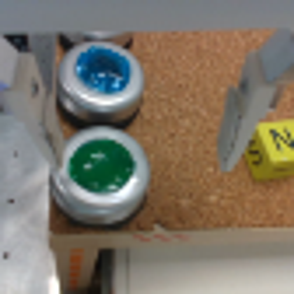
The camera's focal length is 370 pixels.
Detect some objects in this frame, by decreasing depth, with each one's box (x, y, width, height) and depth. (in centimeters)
- yellow letter cube: [245, 119, 49, 59]; 28.3 cm
- silver button with blue top: [60, 42, 84, 80]; 27.5 cm
- silver button with green top: [52, 126, 98, 98]; 24.1 cm

